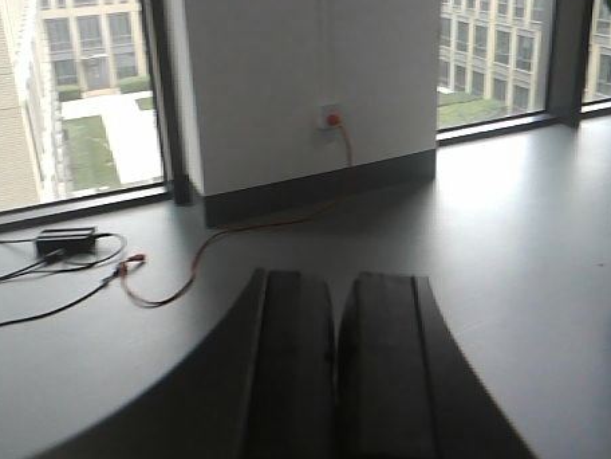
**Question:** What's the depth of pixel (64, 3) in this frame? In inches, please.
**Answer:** Approx. 88.4 inches.

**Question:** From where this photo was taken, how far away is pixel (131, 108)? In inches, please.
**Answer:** Approx. 95.4 inches.

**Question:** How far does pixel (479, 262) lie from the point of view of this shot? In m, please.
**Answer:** Approx. 1.919 metres.

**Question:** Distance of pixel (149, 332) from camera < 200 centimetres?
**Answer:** Yep.

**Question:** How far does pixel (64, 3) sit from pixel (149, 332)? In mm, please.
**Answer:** Approx. 1230 millimetres.

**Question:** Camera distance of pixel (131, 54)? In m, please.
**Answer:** Approx. 2.339 metres.

